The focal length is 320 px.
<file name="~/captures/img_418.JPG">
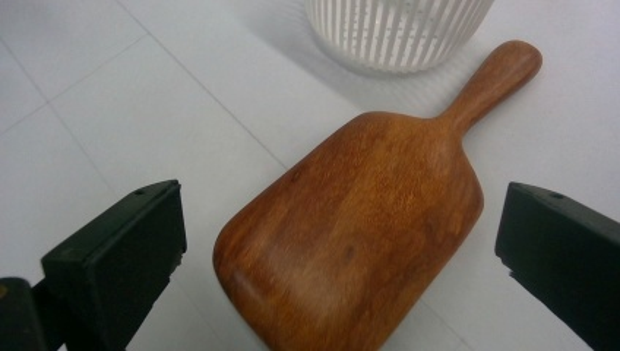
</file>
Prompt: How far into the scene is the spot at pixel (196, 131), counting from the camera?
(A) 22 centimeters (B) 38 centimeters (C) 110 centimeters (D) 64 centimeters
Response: A

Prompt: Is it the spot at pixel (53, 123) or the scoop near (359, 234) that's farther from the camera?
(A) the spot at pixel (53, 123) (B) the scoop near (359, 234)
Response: A

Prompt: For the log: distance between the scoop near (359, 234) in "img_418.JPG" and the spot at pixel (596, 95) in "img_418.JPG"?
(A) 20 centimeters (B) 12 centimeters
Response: A

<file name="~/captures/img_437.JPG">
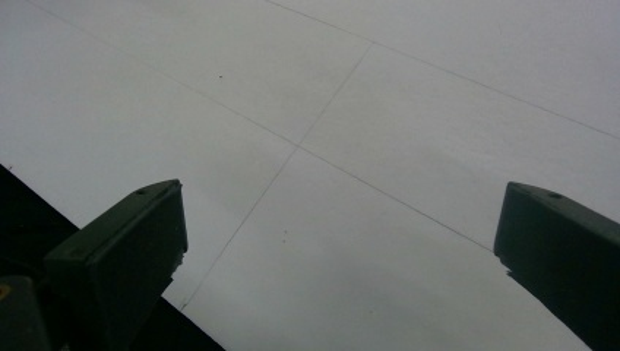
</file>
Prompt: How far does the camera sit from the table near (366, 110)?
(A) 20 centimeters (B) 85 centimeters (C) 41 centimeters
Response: A

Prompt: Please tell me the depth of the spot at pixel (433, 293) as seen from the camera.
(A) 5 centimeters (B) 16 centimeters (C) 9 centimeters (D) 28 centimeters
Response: B

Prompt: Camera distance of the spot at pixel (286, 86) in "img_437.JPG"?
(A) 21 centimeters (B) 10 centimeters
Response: A

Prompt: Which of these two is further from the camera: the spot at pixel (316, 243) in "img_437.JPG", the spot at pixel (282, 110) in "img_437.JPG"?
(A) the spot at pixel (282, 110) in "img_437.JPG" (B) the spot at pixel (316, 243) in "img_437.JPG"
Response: A

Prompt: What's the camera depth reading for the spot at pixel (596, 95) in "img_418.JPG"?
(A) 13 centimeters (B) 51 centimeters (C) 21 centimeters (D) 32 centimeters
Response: C

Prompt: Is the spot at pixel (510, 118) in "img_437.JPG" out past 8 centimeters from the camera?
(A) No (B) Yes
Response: B

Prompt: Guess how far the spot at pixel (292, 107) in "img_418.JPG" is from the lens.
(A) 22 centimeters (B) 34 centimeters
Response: A

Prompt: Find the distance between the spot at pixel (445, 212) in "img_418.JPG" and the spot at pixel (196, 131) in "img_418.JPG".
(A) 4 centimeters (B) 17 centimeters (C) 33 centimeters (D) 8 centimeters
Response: B

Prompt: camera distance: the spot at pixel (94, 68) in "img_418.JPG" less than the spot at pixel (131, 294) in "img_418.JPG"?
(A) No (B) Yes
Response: A

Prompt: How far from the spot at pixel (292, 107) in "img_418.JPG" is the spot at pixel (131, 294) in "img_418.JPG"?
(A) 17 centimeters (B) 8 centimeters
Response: A

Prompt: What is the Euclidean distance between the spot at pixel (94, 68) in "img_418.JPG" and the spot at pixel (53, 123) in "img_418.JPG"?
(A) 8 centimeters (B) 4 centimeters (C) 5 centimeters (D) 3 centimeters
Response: C

